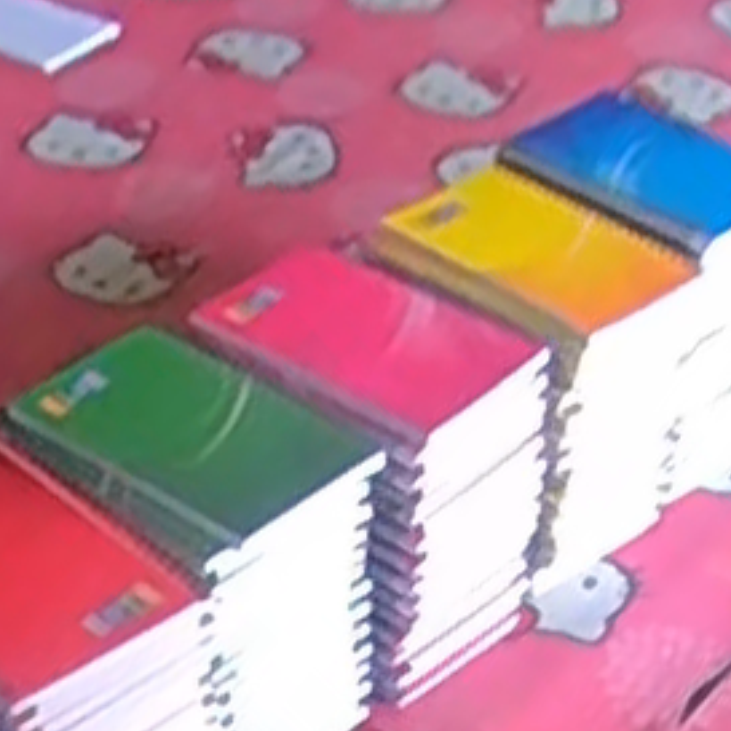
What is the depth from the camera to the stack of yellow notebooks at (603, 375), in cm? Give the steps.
Edges: (474, 171), (650, 525)
Physical span across the view ≈ 18.6 cm
Span in the image = √((650 - 474)² + (525 - 171)²) = 395 px
Focal length ≈ 1780 px
Depth = focal length · physical span / span in the image = 1780 · 18.6 / 395 = 83.8 cm
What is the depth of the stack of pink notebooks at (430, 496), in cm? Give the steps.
Edges: (298, 248), (499, 639)
Physical span across the view ≈ 19.5 cm
Span in the image = √((499 - 298)² + (639 - 248)²) = 440 px
Depth = focal length · physical span / span in the image = 1780 · 19.5 / 440 = 78.9 cm
